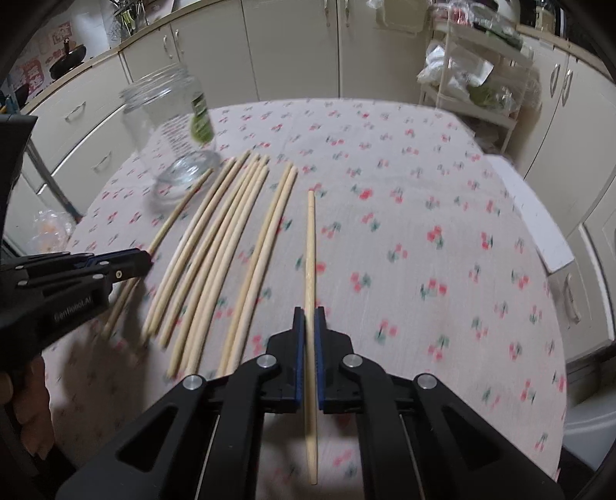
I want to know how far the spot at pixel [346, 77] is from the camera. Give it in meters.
0.762

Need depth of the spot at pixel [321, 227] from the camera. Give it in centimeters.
16.5

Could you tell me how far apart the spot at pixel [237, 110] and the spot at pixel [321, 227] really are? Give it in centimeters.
27.2

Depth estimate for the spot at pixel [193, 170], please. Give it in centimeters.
20.5

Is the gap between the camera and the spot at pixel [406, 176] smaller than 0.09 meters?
nope

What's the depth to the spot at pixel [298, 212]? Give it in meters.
0.175

